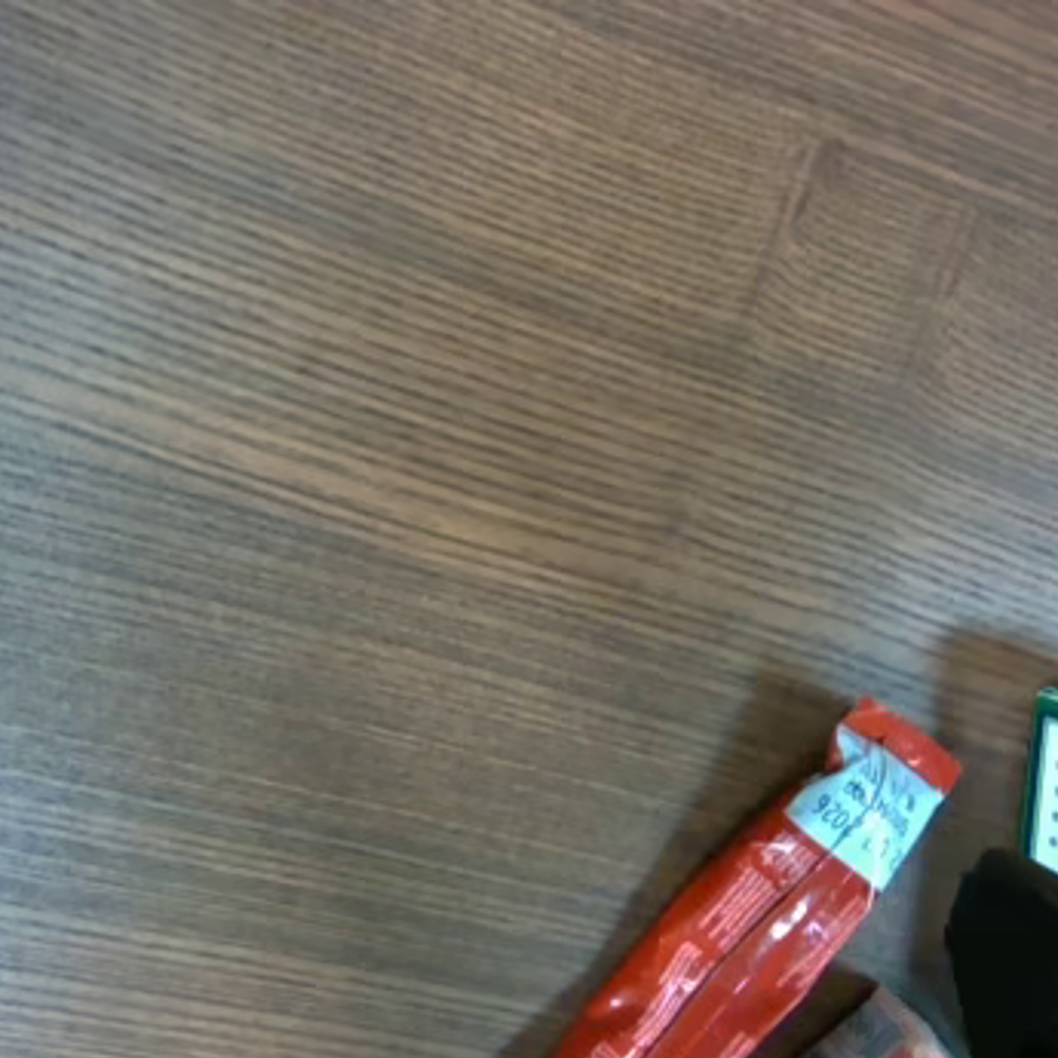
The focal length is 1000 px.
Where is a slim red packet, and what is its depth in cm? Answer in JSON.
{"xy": [759, 921], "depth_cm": 19.6}
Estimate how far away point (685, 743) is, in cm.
20.4
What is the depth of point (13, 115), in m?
0.170
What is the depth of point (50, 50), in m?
0.169
